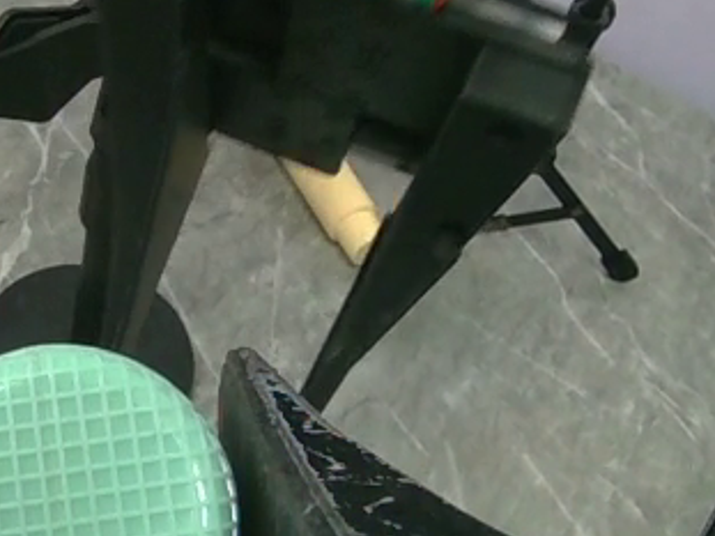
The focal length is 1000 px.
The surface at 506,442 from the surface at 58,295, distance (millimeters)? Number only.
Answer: 240
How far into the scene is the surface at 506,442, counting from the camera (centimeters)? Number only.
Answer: 53.9
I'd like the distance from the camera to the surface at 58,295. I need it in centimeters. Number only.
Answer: 48.8
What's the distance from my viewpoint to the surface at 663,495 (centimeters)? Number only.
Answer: 55.0
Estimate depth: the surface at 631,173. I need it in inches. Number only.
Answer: 28.6
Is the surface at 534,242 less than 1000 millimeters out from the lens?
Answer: Yep
